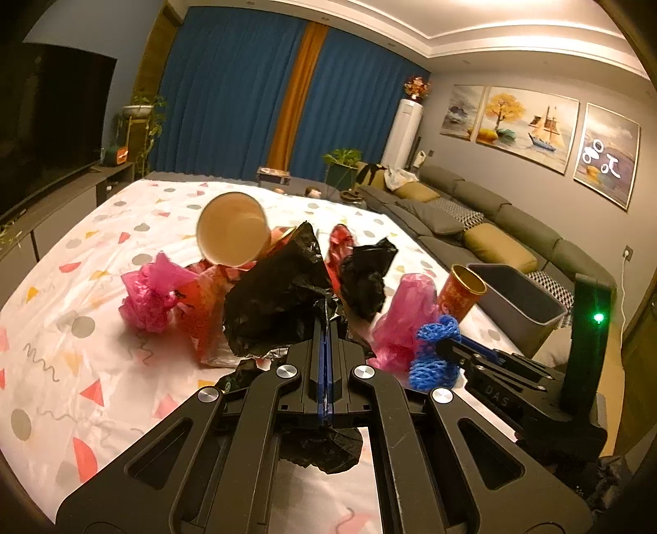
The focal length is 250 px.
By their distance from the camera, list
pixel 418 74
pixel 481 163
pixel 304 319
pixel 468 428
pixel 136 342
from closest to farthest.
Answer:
1. pixel 468 428
2. pixel 304 319
3. pixel 136 342
4. pixel 481 163
5. pixel 418 74

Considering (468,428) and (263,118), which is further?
(263,118)

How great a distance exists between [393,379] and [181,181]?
10.377ft

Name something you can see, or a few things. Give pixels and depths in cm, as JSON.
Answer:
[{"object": "black plastic bag", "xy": [275, 296], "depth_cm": 13.2}]

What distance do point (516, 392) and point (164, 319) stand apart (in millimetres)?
271

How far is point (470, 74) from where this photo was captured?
2.140 meters

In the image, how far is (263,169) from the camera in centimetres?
185.1

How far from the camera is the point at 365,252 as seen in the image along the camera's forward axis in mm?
260

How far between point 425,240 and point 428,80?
3.089 meters

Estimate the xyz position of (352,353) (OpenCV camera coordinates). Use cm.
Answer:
(1.1, 3.7, 9.6)

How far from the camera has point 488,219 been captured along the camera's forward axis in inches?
76.12

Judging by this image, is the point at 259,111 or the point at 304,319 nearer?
the point at 304,319

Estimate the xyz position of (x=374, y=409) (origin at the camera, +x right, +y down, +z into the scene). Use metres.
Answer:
(0.015, 0.044, 0.065)

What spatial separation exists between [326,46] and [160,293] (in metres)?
3.635

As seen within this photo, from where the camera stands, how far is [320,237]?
0.499m

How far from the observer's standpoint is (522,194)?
68.14 inches

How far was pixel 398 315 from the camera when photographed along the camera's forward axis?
0.771 feet

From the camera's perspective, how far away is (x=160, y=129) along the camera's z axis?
172.1cm
